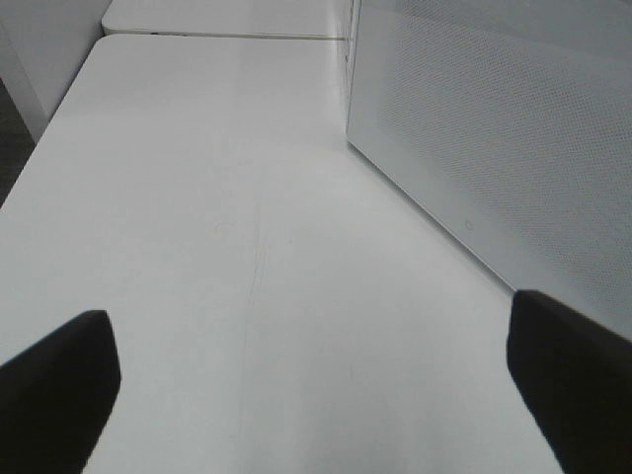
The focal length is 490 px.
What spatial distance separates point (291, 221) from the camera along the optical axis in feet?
1.560

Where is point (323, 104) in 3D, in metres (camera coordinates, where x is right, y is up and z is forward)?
(0.011, 0.138, 0.604)

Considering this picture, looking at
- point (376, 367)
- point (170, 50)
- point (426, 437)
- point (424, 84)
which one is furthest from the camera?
point (170, 50)

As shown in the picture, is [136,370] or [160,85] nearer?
[136,370]

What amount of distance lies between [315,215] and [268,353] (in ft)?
0.493

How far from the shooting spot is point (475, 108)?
14.88 inches

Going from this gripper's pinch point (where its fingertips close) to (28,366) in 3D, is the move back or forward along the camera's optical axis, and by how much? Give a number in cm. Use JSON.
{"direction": "back", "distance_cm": 3.0}

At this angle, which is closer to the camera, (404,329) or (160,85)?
(404,329)

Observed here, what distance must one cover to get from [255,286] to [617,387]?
0.358m

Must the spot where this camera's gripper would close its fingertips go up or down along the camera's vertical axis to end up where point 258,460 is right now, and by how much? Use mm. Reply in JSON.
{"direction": "down", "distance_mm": 134}

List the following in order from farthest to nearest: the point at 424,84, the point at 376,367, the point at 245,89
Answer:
the point at 245,89 > the point at 424,84 > the point at 376,367

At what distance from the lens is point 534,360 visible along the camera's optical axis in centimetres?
11.0

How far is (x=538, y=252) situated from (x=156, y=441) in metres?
0.315

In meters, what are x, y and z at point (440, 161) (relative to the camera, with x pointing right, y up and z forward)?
(0.113, 0.048, 0.437)

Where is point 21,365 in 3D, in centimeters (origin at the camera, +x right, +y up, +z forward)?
(-5.4, -2.8, 9.1)

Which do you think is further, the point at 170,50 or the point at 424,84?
the point at 170,50

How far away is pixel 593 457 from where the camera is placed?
0.091m

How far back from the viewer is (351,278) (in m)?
0.433

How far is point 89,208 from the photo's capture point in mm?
479

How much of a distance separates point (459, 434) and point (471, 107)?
0.796 feet

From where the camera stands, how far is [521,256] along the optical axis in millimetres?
402

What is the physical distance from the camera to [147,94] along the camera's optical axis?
608mm

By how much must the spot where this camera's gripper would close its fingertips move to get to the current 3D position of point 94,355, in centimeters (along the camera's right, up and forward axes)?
(-4.9, 0.1, -1.2)

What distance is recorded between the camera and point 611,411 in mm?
85

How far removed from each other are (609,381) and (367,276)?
0.351 metres

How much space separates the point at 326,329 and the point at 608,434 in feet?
1.050

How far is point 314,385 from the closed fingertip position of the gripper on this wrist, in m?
0.264
